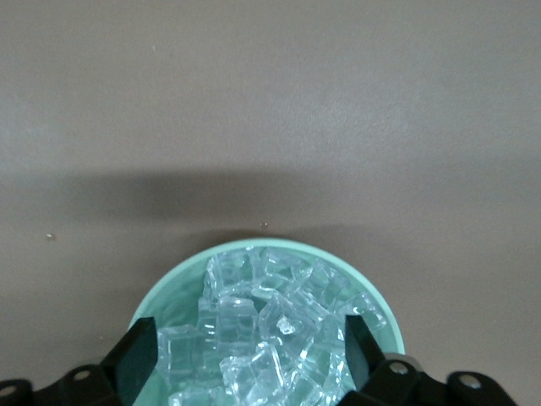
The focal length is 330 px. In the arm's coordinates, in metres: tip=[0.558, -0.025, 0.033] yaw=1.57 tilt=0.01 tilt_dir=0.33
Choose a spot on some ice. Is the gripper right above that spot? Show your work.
Ice: at (179, 342)
Where the gripper would land: (252, 313)
Offset right in the image ≈ -0.038 m
Offset up in the image ≈ -0.012 m
Image right, in the arm's axes = (cos(yaw), sin(yaw)) = (cos(1.57), sin(1.57)) = (0.001, 1.000)
Image up, in the arm's axes = (-sin(yaw), cos(yaw)) = (-1.000, 0.001)
Move = offset right × image right + offset up × image up = -0.038 × (0.001, 1.000) + (-0.012) × (-1.000, 0.001) = (0.012, -0.038) m
Goal = tip + move = (0.558, -0.025) + (0.012, -0.038) = (0.570, -0.063) m
Length of the move = √(0.012² + (-0.038)²) = 0.040 m
Lined up (within 0.02 m)? 0.040 ≥ 0.02, so no
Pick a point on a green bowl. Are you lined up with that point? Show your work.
Green bowl: at (170, 302)
Where the gripper would land: (252, 313)
Offset right in the image ≈ -0.042 m
Offset up in the image ≈ 0.009 m
Image right, in the arm's axes = (cos(yaw), sin(yaw)) = (cos(1.57), sin(1.57)) = (0.001, 1.000)
Image up, in the arm's axes = (-sin(yaw), cos(yaw)) = (-1.000, 0.001)
Move = offset right × image right + offset up × image up = -0.042 × (0.001, 1.000) + 0.009 × (-1.000, 0.001) = (-0.009, -0.042) m
Goal = tip + move = (0.558, -0.025) + (-0.009, -0.042) = (0.549, -0.067) m
Length of the move = √((-0.009)² + (-0.042)²) = 0.043 m
Lined up (within 0.02 m)? 0.043 ≥ 0.02, so no
